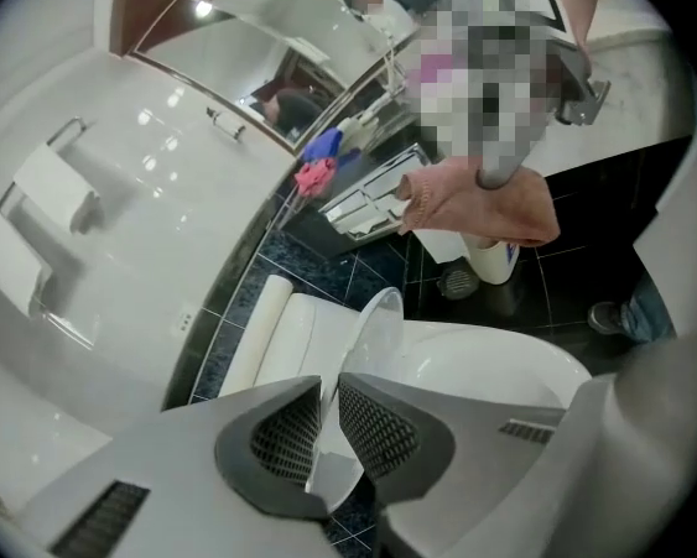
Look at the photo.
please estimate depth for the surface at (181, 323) I'd say 14.5 in.
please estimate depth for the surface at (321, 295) I'd say 27.4 in.
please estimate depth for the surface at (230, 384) I'd say 15.3 in.
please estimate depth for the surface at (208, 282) I'd say 17.2 in.
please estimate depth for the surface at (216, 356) I'd say 16.4 in.
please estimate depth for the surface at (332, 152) I'd say 20.7 in.
